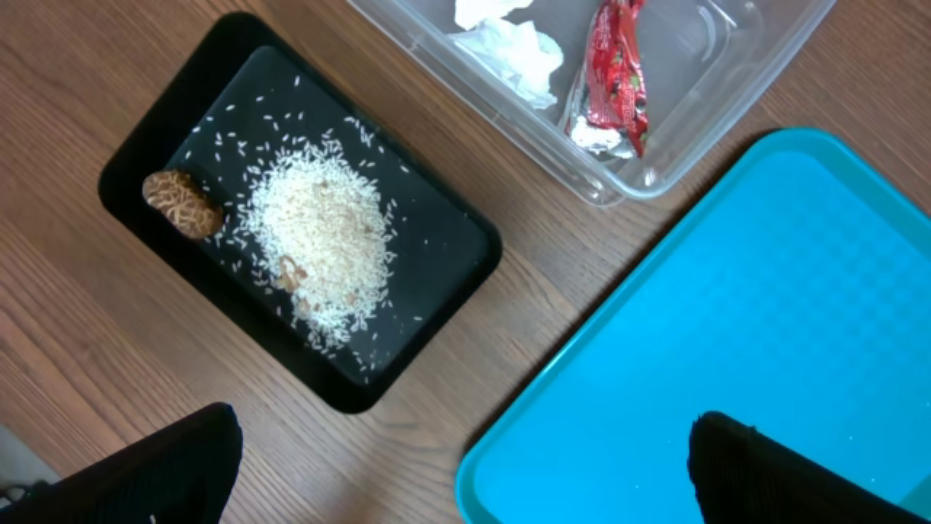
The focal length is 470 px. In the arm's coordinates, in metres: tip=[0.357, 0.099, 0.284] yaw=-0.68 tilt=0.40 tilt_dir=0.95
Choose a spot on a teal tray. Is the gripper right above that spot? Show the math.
Teal tray: pixel (761, 326)
Spot straight below the gripper: (475, 284)
Gap right in the image ≈ 0.230 m
Gap up in the image ≈ -0.031 m
Image right, in the arm's axes = (cos(yaw), sin(yaw)) = (cos(-0.68), sin(-0.68)) = (0.778, -0.629)
Image up, in the arm's axes = (-sin(yaw), cos(yaw)) = (0.629, 0.778)
Move = gap right × image right + gap up × image up = 0.230 × (0.778, -0.629) + (-0.031) × (0.629, 0.778) = (0.159, -0.169) m
Goal = tip + move = (0.357, 0.099) + (0.159, -0.169) = (0.516, -0.070) m
Distance to move = √(0.159² + (-0.169)²) = 0.232 m
Lined up (within 0.02 m)? 0.232 ≥ 0.02, so no
